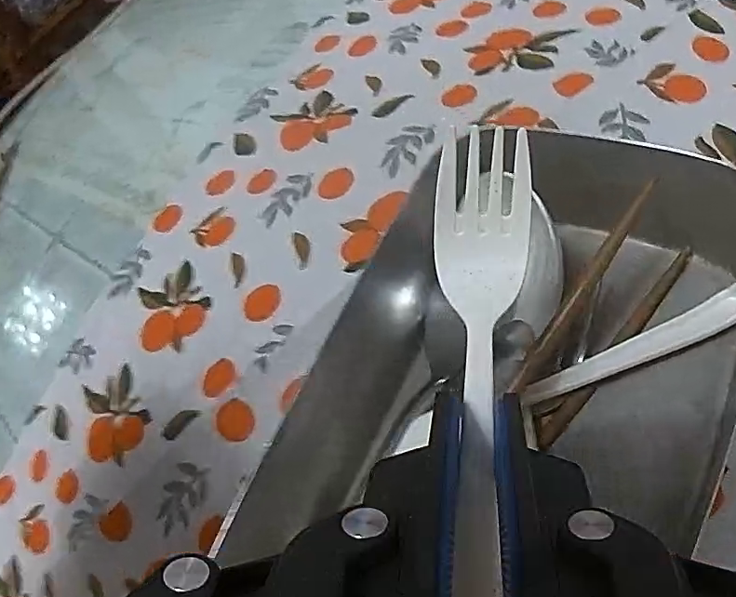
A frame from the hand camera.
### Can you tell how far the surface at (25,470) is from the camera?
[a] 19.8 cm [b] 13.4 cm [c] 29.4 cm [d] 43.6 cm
c

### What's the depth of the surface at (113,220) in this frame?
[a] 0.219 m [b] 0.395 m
b

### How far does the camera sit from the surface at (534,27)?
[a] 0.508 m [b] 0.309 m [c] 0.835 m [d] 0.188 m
b

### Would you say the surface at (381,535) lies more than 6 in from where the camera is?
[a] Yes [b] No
b

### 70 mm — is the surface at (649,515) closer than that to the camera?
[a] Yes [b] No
b

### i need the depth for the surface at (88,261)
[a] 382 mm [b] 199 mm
a

